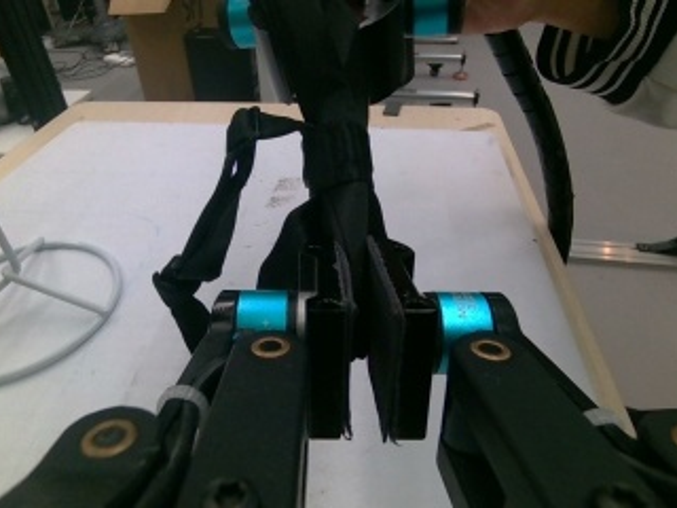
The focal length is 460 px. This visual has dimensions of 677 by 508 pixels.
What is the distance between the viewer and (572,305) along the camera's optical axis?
1.041 feet

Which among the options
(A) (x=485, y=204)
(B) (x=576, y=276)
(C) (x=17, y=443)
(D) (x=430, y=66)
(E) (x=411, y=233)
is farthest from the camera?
(D) (x=430, y=66)

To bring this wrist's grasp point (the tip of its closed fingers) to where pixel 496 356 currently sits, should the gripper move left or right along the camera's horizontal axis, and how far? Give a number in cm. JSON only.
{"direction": "right", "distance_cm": 2.0}

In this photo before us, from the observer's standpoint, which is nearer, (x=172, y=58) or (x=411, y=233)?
(x=411, y=233)

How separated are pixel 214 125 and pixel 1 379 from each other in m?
0.36

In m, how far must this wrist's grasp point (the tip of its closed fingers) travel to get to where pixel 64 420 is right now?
0.22

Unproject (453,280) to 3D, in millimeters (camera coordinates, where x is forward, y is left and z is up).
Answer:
(333, -81, -19)

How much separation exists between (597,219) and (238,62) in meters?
1.54

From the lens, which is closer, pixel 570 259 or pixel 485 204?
pixel 485 204

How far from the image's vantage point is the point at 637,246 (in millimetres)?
1393

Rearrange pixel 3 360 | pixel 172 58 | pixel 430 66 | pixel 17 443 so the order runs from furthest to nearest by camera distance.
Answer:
pixel 430 66, pixel 172 58, pixel 3 360, pixel 17 443

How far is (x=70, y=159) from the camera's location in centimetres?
47.0

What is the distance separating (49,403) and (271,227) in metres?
0.20

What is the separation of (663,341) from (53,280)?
1280 millimetres

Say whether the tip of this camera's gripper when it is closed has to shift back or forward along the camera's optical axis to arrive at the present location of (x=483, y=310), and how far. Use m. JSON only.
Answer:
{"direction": "back", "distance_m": 0.040}

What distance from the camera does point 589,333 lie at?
0.30 metres

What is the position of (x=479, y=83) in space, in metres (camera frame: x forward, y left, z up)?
(2.348, -0.700, 0.854)

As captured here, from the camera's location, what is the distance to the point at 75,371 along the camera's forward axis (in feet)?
0.88

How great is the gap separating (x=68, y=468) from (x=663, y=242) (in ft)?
5.39

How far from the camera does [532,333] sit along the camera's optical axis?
0.30 m

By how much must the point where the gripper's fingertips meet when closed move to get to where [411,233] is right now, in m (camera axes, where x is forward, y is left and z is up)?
(0.261, -0.056, 0.024)

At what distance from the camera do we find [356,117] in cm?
10.0

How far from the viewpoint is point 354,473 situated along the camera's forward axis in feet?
0.74

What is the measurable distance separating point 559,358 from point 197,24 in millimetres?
2265

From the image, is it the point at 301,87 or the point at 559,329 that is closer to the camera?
the point at 301,87

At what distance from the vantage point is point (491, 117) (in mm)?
580

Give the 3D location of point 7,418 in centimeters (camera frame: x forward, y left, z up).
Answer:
(24.3, 18.5, -9.2)
